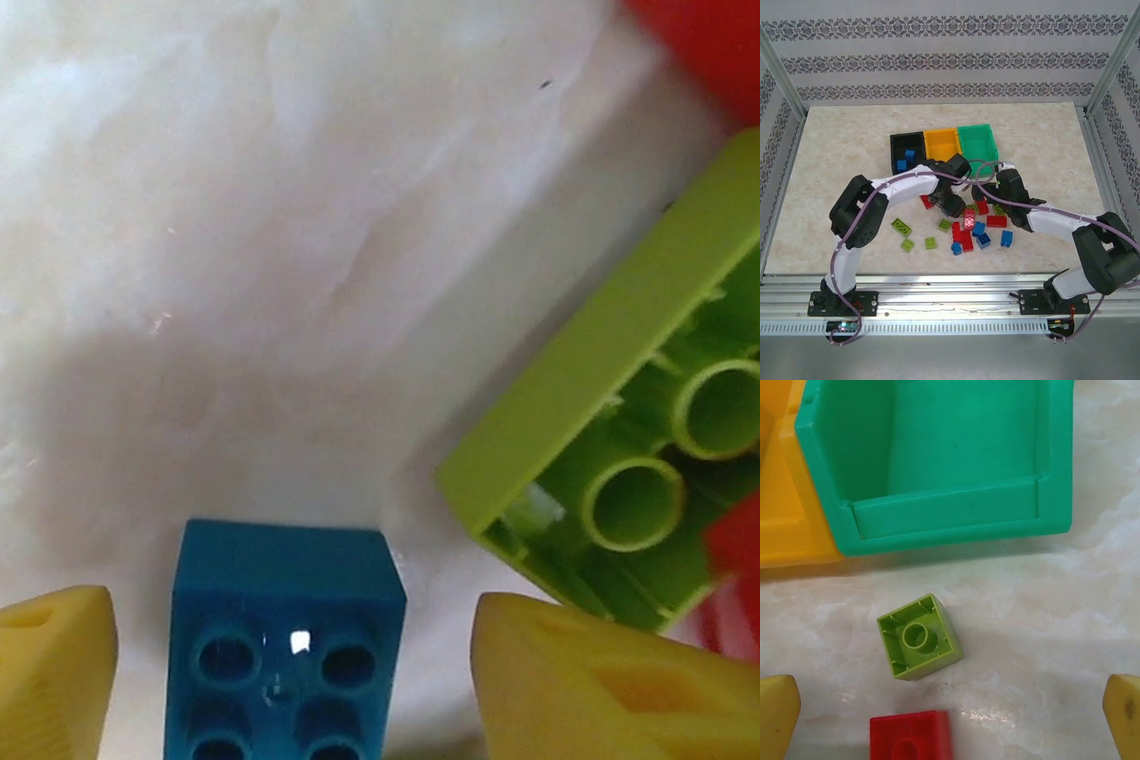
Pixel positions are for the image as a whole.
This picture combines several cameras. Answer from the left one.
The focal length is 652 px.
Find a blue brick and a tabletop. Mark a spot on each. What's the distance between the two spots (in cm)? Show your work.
Blue brick: at (286, 630), depth ≈ 8.7 cm
Tabletop: at (187, 233), depth ≈ 9.1 cm
Gap in the image plane ≈ 5.6 cm
Depth gap = 9.1 - 8.7 = 0.4 cm
Total distance = √(gap in the image plane² + depth gap²) = √(5.6² + 0.4²) = 5.6 cm
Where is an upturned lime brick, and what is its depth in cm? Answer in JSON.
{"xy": [646, 432], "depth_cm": 8.2}
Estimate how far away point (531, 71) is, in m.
0.087
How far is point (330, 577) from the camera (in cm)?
9.1
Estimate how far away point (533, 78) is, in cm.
8.7
